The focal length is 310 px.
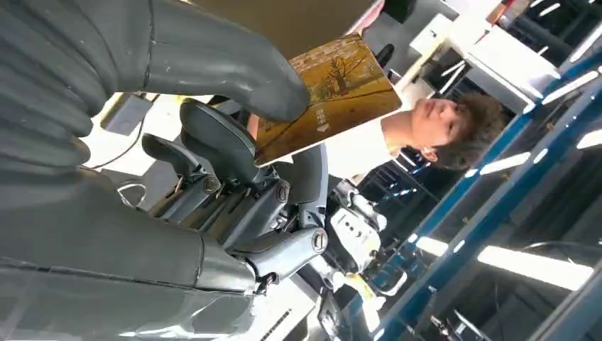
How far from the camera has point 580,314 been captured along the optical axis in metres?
2.044

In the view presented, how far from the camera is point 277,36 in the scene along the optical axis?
1.055ft

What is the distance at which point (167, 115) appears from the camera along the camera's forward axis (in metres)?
0.570

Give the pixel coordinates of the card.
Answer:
[327,96]

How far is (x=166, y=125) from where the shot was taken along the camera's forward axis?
1.946ft

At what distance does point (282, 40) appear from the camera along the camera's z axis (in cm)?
31.7

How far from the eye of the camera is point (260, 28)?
0.335 meters

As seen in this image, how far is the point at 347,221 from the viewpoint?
2.246 meters
